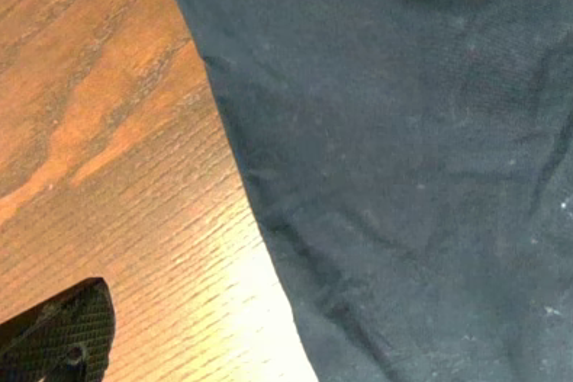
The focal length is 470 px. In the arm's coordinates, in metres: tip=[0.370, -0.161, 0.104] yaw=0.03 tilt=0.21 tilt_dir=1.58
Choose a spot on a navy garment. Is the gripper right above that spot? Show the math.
Navy garment: at (505, 54)
Where the gripper would land: (341, 168)
Error right in the image ~ 0.059 m
Error up in the image ~ 0.048 m
Image right, in the arm's axes = (cos(yaw), sin(yaw)) = (cos(0.03), sin(0.03)) = (1.000, 0.030)
Image up, in the arm's axes = (-sin(yaw), cos(yaw)) = (-0.030, 1.000)
Move = error right * image right + error up * image up = 0.059 * (1.000, 0.030) + 0.048 * (-0.030, 1.000) = (0.058, 0.050) m
Target = tip + move = (0.370, -0.161) + (0.058, 0.050) = (0.428, -0.111) m
Length of the move = sqrt(0.058**2 + 0.050**2) = 0.077 m
Lined up (within 0.02 m)? 0.077 >= 0.02, so no
